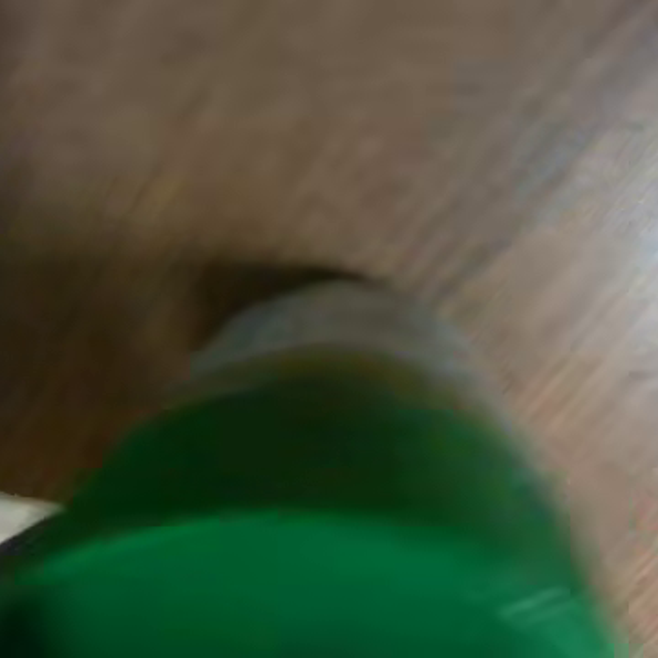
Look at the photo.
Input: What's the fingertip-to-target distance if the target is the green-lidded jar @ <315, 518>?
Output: 58 millimeters
